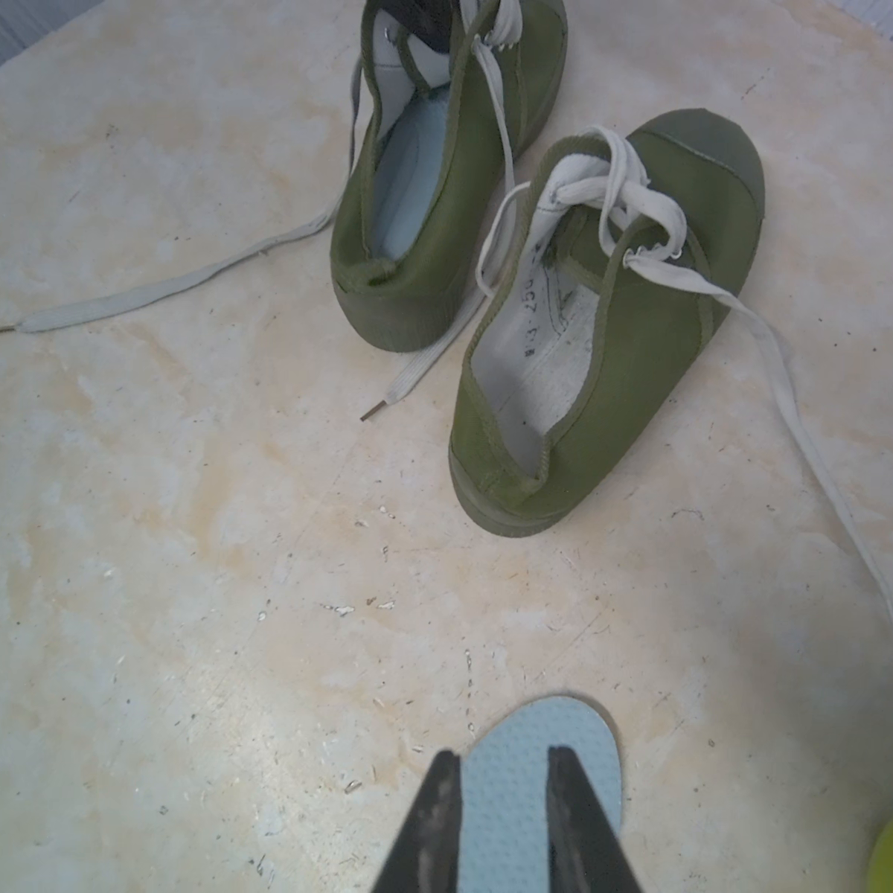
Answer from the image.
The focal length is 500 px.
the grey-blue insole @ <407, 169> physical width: 3.4cm
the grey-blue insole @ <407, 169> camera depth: 27.9cm
